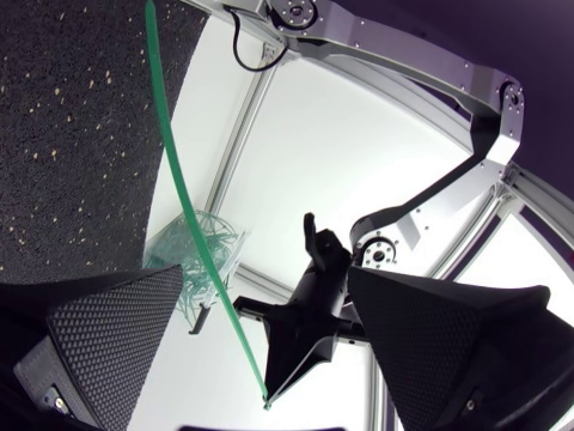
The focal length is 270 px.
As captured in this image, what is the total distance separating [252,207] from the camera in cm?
83.5

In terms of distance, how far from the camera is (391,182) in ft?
2.36

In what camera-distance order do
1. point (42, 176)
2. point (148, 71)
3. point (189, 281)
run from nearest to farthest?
1. point (42, 176)
2. point (148, 71)
3. point (189, 281)

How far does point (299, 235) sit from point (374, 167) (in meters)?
0.31

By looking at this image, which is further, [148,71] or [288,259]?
[288,259]

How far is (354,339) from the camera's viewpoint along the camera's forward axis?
0.23 m

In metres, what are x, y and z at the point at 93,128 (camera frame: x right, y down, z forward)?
(-0.188, -0.084, 0.207)

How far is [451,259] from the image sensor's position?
0.74 metres

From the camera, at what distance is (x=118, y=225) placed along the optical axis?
345mm

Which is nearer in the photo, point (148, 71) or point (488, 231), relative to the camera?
point (148, 71)

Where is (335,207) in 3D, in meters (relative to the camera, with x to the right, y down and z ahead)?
(0.141, -0.022, 0.786)

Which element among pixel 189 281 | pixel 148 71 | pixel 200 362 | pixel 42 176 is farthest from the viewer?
pixel 200 362

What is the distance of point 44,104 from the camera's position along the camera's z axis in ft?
0.44

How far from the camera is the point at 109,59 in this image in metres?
0.18

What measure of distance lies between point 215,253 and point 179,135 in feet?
0.84

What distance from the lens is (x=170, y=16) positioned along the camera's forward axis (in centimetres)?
21.2

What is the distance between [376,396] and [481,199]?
69.3 centimetres

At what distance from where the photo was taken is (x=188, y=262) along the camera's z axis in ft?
1.67

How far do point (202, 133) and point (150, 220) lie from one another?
0.668ft

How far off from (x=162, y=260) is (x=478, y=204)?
0.86 meters

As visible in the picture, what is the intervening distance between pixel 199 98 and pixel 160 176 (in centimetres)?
15.0

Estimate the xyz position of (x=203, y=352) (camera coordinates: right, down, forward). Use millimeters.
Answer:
(-218, 375, 647)
